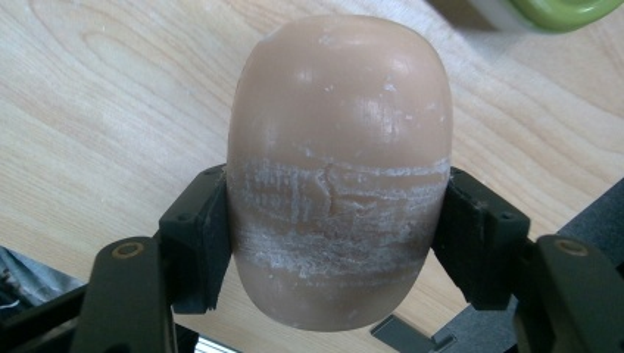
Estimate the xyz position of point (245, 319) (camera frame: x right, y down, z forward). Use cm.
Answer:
(-4.2, 9.1, 20.2)

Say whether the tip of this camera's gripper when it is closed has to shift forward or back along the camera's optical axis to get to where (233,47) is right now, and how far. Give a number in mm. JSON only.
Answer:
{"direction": "forward", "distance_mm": 24}

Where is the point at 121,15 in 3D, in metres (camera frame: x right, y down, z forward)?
(-0.078, -0.066, 0.130)

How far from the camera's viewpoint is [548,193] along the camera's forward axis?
0.172m

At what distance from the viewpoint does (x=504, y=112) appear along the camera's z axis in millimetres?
154

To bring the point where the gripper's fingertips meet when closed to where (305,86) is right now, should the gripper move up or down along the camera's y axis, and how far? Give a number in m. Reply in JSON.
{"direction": "up", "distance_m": 0.025}

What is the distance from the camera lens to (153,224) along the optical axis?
171mm

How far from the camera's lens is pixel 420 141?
6.9cm

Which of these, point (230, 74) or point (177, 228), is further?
point (230, 74)

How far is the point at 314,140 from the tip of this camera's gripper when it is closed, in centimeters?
4.9

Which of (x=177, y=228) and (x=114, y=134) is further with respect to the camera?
(x=114, y=134)

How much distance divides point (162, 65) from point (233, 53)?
0.031 metres

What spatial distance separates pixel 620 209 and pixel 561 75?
10.3 cm

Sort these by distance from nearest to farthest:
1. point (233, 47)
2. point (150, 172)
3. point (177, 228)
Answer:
point (177, 228) < point (233, 47) < point (150, 172)

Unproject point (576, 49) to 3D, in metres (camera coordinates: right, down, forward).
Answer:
(0.119, -0.057, 0.143)

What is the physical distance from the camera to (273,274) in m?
0.080

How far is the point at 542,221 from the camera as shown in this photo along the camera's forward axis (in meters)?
0.179

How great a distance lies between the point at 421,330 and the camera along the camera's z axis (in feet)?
0.690

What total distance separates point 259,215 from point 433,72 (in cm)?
5.1

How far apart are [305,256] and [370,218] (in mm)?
18

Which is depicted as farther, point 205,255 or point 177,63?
point 177,63

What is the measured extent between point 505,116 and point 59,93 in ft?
0.683

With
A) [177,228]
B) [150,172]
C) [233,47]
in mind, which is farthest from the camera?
[150,172]

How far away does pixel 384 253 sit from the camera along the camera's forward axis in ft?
0.252

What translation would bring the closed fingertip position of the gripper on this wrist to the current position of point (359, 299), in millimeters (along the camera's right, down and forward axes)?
(3, 25, -32)

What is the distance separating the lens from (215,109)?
0.483 ft

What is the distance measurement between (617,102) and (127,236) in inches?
10.16
